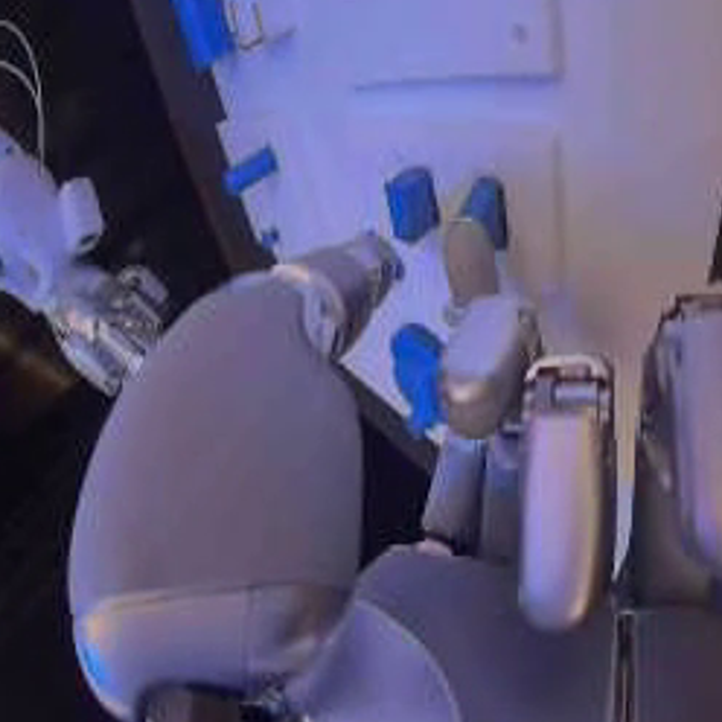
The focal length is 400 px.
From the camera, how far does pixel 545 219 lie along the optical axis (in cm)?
12.1

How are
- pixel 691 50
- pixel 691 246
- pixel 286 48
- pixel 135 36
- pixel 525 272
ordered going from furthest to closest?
pixel 135 36 > pixel 286 48 > pixel 525 272 > pixel 691 246 > pixel 691 50

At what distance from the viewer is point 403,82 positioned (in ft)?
0.476

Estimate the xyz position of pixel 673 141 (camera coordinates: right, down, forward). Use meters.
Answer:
(0.085, -0.047, 0.079)

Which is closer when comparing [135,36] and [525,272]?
[525,272]

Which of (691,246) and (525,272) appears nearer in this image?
(691,246)

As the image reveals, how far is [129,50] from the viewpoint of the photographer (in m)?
0.537

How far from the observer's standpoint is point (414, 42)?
0.124 meters

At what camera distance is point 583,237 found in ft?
0.385

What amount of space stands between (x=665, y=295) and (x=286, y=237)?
0.285 m

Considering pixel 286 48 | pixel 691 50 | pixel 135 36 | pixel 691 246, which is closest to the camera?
pixel 691 50

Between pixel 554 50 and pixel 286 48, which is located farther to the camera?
pixel 286 48

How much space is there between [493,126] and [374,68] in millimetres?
59

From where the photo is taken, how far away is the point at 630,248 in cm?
10.6

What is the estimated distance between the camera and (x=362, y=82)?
0.157 m

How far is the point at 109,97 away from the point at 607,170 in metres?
0.757

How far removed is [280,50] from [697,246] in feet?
0.745

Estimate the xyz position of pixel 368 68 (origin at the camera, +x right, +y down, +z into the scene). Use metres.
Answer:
(0.001, -0.099, 0.149)

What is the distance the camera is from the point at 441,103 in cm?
13.5

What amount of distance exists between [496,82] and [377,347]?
0.208 metres

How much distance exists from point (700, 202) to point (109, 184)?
0.805 metres

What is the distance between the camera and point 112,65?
0.533 metres

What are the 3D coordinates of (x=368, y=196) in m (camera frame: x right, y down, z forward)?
(0.003, -0.071, 0.205)
